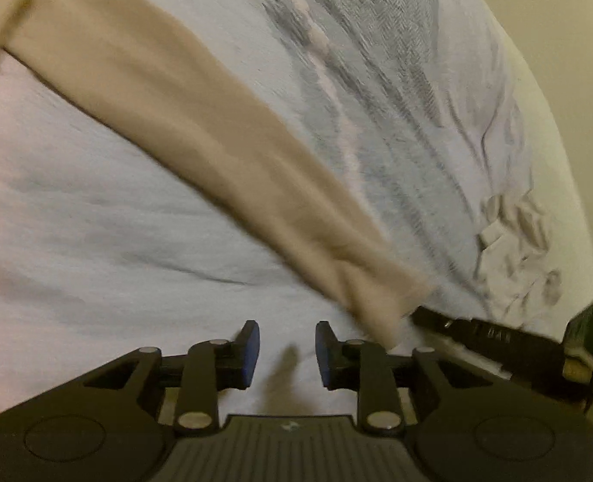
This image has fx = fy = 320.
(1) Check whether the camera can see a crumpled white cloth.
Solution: Yes
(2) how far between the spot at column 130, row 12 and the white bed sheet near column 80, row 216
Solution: Approximately 163mm.
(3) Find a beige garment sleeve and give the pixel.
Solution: column 193, row 138
